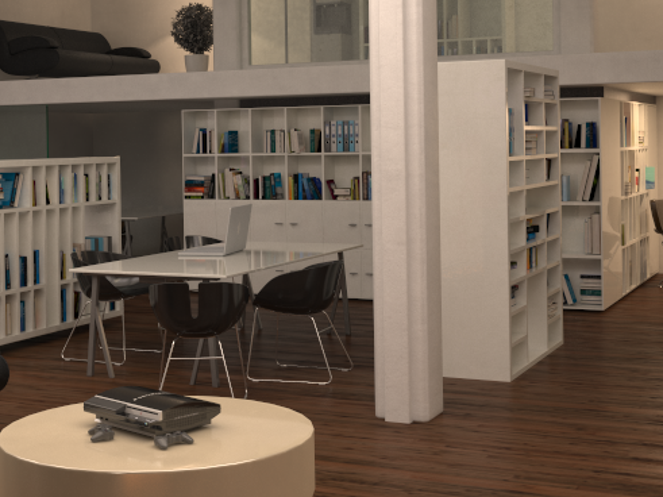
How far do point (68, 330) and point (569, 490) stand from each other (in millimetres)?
7412

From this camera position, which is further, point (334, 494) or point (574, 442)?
point (574, 442)

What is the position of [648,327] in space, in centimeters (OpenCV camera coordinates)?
(337, 82, 1313)

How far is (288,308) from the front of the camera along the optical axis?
33.7 ft

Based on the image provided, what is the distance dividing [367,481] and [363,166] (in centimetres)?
825

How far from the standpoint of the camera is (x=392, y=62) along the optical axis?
8.61 meters

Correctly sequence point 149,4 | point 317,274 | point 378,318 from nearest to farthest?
1. point 378,318
2. point 317,274
3. point 149,4

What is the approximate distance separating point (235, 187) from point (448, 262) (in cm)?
601

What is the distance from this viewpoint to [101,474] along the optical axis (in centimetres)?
546

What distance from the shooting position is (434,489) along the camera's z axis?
718cm

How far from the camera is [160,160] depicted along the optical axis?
21.4 meters

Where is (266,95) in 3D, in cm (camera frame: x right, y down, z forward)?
(-82, -195, 1512)

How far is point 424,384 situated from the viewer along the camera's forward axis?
8828mm

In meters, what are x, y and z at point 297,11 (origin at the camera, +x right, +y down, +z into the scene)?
(-0.45, -3.20, 16.00)

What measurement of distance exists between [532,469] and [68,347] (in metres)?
5.92

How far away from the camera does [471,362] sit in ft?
34.1

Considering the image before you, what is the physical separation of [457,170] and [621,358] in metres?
2.52

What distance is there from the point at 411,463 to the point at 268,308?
2942 millimetres

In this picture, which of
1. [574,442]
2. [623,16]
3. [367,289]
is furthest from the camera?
[623,16]

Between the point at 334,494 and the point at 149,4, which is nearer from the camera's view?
the point at 334,494

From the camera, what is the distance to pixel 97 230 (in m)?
13.5

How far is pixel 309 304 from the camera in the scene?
10.3 m

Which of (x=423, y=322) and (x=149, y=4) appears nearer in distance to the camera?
(x=423, y=322)
